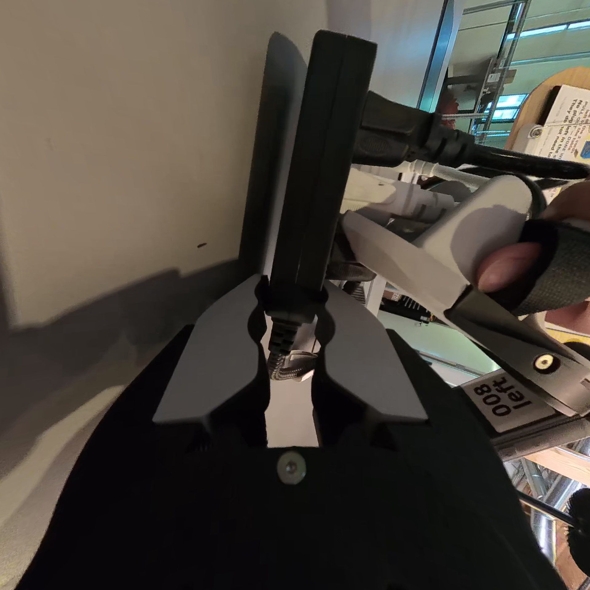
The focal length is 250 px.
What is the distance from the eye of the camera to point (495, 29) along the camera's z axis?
311.1 cm

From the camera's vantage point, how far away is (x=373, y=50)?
88mm

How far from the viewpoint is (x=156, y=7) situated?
0.068 metres

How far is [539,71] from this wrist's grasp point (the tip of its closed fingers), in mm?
6199

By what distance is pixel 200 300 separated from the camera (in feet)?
0.366

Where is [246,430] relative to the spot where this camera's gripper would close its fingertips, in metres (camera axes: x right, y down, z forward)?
(-0.031, 0.096, 0.019)

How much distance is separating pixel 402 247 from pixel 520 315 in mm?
51

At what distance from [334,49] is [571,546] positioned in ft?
7.794

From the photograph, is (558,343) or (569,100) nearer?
(558,343)

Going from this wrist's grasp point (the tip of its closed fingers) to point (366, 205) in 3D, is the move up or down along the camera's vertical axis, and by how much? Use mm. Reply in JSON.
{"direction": "up", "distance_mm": 36}

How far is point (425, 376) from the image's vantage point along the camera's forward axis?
2.92 inches

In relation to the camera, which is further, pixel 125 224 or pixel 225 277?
pixel 225 277

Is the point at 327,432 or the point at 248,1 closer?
the point at 248,1

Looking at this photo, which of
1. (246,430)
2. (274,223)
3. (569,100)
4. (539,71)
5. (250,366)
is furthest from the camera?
(539,71)

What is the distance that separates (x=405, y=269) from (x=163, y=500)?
0.097 metres

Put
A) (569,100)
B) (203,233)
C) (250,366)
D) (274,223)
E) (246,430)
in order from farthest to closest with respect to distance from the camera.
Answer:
1. (569,100)
2. (246,430)
3. (274,223)
4. (203,233)
5. (250,366)

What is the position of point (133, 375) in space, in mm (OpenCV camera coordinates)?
(-61, 31, 94)

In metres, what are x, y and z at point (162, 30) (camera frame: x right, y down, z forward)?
(-0.038, -0.076, 0.071)

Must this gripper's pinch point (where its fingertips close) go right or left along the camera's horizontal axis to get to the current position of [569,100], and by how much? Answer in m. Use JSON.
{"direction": "right", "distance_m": 0.317}

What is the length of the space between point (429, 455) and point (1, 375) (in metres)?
0.106

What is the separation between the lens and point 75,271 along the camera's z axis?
2.74 inches

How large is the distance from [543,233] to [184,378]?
130mm

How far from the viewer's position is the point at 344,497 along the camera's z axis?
0.151ft

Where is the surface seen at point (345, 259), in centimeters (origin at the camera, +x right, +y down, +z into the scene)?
(2.5, -1.7, 12.0)

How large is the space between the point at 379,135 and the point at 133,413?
0.427ft

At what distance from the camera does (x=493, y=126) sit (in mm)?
4165

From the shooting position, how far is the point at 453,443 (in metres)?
0.058
